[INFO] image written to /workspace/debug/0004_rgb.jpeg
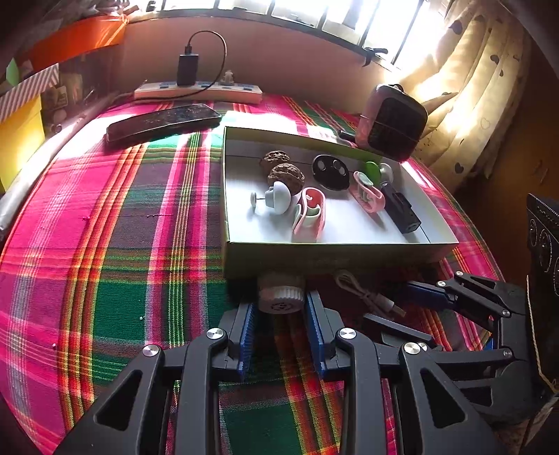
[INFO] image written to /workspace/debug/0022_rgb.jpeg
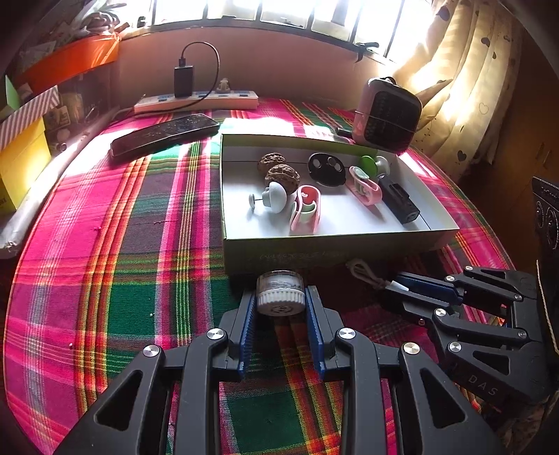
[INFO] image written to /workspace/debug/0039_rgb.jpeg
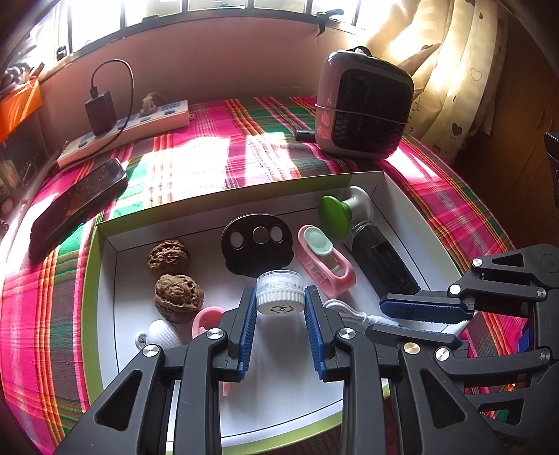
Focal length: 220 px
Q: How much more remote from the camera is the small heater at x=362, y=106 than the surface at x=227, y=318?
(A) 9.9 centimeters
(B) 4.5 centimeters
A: (A)
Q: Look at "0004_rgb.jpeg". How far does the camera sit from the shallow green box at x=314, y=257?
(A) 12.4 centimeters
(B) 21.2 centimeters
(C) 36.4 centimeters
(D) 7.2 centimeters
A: (A)
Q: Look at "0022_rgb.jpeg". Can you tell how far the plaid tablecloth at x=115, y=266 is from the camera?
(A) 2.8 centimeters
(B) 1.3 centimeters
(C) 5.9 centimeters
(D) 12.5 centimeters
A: (D)
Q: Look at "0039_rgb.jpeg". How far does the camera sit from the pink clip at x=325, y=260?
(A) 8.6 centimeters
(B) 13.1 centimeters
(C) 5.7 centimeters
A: (B)
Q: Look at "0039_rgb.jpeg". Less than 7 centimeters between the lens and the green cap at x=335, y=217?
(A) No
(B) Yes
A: (A)
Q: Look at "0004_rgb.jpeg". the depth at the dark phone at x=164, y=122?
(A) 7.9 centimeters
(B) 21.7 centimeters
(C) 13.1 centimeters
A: (B)
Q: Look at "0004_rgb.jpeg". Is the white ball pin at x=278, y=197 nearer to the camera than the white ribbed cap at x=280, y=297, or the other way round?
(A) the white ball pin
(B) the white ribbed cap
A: (B)
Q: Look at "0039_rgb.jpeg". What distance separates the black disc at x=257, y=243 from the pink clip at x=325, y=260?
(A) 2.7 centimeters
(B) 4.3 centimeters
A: (B)
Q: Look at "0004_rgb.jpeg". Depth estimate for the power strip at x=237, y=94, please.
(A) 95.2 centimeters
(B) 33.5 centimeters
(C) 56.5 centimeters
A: (B)
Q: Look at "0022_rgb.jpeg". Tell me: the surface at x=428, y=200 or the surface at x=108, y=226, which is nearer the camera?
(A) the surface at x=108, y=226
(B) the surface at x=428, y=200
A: (A)
